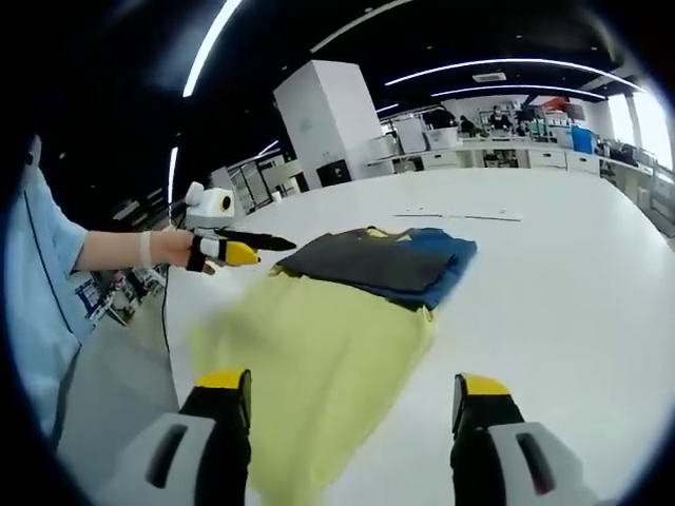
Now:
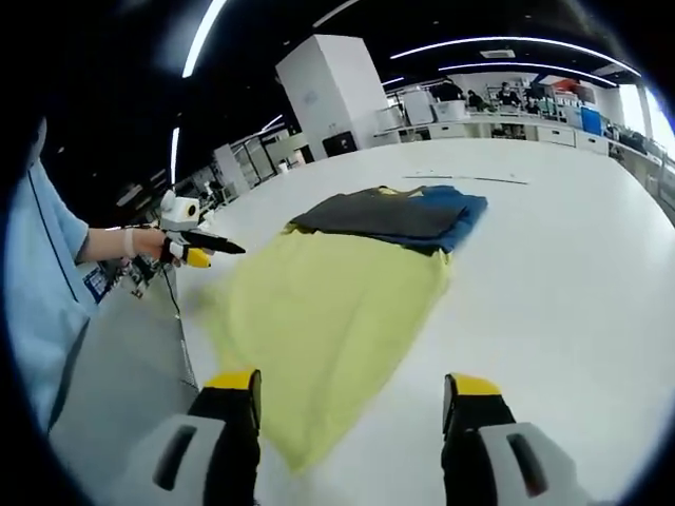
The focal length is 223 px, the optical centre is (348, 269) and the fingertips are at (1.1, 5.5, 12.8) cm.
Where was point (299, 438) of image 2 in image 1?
[284, 481]
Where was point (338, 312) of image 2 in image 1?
[319, 369]
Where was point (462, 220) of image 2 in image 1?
[450, 270]
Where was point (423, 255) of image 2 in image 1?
[407, 310]
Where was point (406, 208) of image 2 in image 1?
[393, 255]
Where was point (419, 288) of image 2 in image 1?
[402, 345]
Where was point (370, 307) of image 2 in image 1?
[351, 366]
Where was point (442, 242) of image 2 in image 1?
[426, 298]
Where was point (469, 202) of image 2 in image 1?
[458, 249]
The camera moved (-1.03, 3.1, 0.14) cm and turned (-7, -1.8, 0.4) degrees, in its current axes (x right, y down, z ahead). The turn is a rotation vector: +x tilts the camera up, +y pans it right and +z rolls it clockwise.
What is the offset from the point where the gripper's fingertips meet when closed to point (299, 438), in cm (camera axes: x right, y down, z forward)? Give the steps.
In image 1: (284, 481)
Lens distortion: too large to triangulate
Depth ≈ 12.0 cm
Right of the camera ≈ -3.4 cm
Down from the camera ≈ 11.8 cm
Offset = (right, down, depth) − fingertips = (-3.4, 11.8, 12.0) − (1.1, 5.5, 12.8) = (-4.5, 6.3, -0.8) cm
Would the fingertips close on that exact spot? no
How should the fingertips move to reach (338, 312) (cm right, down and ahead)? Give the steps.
In image 1: (319, 369)
Lens distortion: too large to triangulate
Depth ≈ 21.2 cm
Right of the camera = (x − centre x) × depth / focal length = (338 − 348) × 21.2 / 223 = -1.0 cm
Down from the camera = (y − centre y) × depth / focal length = (312 − 269) × 21.2 / 223 = 4.1 cm
Offset = (right, down, depth) − fingertips = (-1.0, 4.1, 21.2) − (1.1, 5.5, 12.8) = (-2.1, -1.4, 8.4) cm
Would the fingertips close on that exact spot? no
